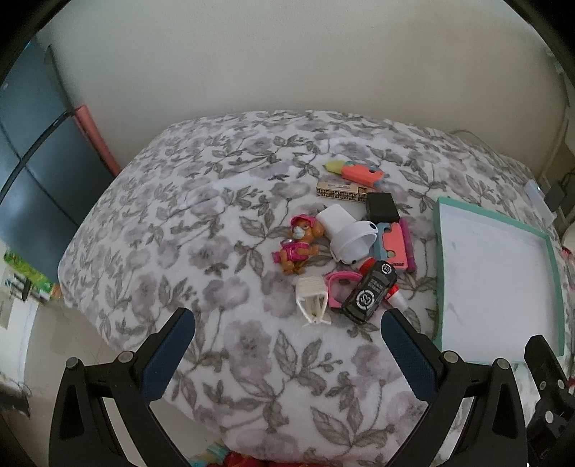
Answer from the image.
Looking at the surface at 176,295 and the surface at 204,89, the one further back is the surface at 204,89.
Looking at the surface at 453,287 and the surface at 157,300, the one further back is the surface at 157,300.
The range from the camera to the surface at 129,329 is 26.4 centimeters.
